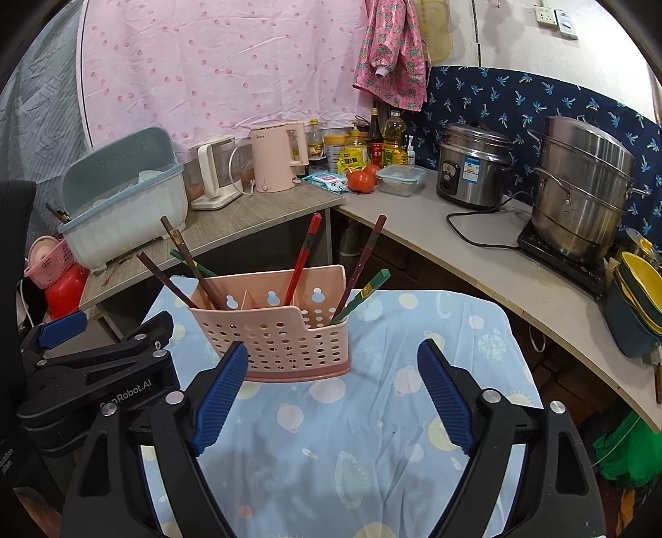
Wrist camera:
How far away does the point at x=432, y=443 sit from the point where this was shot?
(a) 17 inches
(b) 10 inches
(b)
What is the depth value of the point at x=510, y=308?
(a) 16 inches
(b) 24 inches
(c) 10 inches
(a)
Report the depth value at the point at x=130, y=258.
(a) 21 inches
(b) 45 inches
(a)
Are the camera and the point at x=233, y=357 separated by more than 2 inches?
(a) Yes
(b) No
(a)
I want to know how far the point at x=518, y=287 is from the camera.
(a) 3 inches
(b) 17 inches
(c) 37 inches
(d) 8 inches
(b)
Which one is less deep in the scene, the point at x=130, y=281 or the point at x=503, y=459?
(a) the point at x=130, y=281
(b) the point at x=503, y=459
(b)
